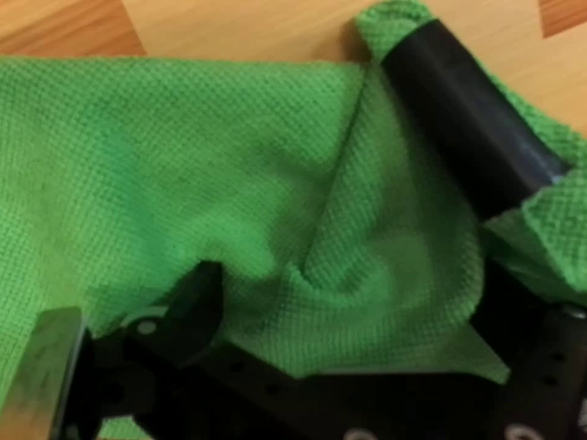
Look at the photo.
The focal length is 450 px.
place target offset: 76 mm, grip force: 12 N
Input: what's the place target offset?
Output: 76 mm
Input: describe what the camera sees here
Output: A piece of green textured cloth is spread out with some folds, filling most of the view. A dark cylindrical object lies on or is partly wrapped in the cloth at the upper right. Black gripper parts are visible along the bottom, and a bit of wood-patterned surface shows at the top.
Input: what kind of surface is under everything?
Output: It's a light brown surface with a wood-plank pattern.
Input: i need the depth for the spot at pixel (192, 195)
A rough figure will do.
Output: About 5 inches
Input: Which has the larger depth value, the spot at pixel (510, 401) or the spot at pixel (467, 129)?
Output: The spot at pixel (467, 129)
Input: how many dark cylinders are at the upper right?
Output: one
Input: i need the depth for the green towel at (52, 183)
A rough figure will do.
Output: About 5 inches
